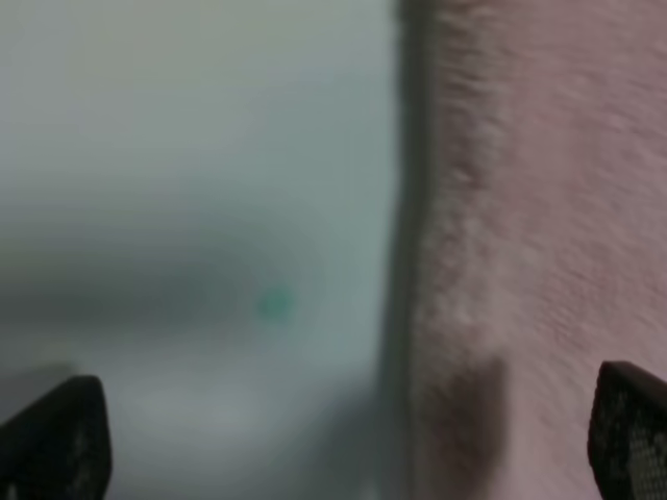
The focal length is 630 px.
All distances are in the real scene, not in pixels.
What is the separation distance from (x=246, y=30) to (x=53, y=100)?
3.7cm

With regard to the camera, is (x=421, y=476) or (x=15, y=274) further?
(x=421, y=476)

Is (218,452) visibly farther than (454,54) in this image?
Yes

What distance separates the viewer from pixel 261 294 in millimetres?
142

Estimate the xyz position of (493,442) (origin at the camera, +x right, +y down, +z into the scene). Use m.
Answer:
(0.041, 0.050, 0.166)

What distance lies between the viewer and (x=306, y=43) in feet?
0.398

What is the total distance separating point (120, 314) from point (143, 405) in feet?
0.082

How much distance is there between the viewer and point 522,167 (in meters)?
0.138

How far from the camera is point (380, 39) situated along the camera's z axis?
124 mm

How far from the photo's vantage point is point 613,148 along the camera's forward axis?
0.141 meters

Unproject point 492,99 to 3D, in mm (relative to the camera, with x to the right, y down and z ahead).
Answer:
(32, -31, 131)

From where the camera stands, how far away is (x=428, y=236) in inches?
5.64

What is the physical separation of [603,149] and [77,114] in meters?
0.109

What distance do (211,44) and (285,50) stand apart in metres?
0.014

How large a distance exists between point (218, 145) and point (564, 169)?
75 millimetres

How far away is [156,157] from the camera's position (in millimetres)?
125

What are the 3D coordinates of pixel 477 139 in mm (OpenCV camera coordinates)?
(30, -24, 134)

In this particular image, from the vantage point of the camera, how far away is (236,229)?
134mm

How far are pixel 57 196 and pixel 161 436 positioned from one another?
63 millimetres

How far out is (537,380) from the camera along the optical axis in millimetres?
162
